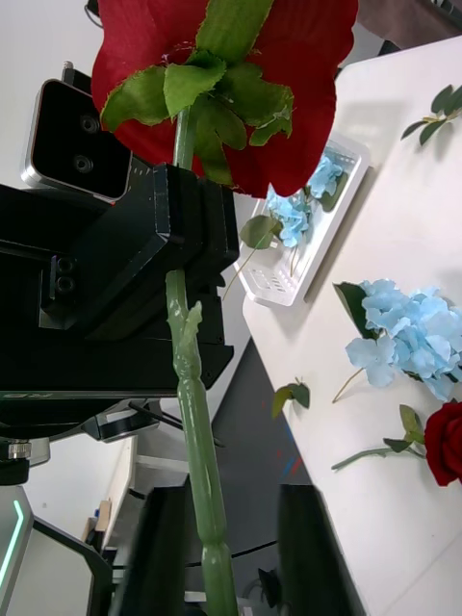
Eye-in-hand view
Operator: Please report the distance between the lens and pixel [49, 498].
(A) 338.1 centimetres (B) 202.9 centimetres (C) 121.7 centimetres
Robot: (A)
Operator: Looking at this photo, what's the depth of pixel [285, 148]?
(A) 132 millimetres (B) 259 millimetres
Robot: (A)
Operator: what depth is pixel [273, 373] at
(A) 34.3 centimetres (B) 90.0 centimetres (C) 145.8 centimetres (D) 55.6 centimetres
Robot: (B)
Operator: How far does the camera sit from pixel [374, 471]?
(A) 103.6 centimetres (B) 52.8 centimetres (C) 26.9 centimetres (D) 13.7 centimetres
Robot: (B)
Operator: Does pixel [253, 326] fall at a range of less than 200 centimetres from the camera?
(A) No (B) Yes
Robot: (B)
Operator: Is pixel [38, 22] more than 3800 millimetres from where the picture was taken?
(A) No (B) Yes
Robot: (A)
